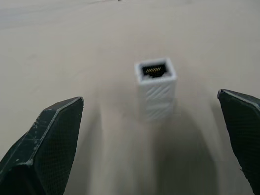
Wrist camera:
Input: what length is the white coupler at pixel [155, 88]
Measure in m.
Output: Probably 0.034 meters.
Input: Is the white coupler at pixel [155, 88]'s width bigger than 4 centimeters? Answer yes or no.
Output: No
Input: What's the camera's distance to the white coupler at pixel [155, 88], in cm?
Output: 10.1 centimeters.
